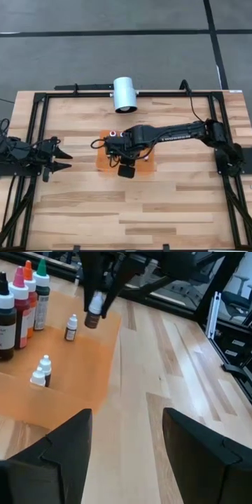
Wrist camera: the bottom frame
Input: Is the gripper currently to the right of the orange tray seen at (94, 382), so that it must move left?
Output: yes
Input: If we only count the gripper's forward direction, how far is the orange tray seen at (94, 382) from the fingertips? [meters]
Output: It's 0.244 m.
